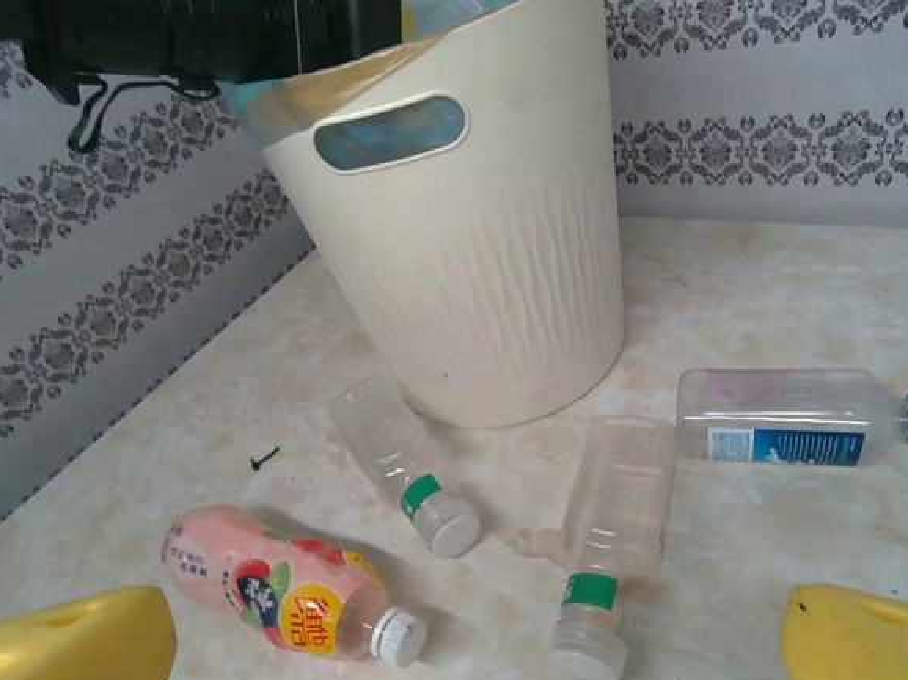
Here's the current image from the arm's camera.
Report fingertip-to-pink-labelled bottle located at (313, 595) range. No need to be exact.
12 inches

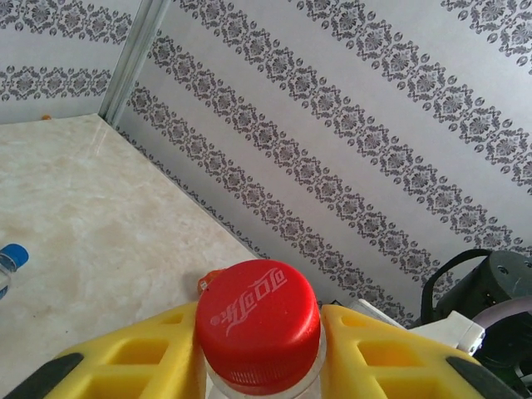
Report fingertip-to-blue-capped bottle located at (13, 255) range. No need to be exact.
17 inches

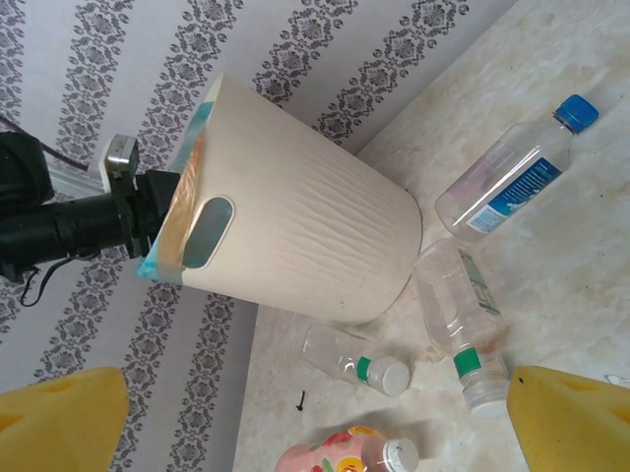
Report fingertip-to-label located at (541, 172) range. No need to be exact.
14 inches

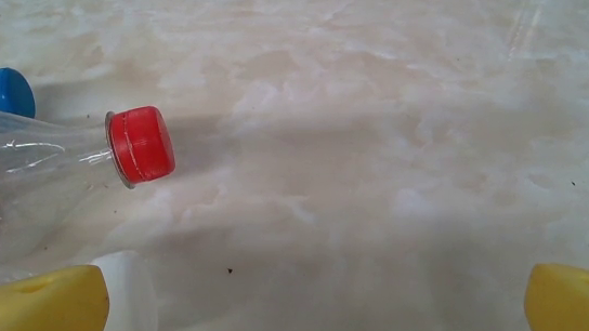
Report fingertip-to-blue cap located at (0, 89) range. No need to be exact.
7 inches

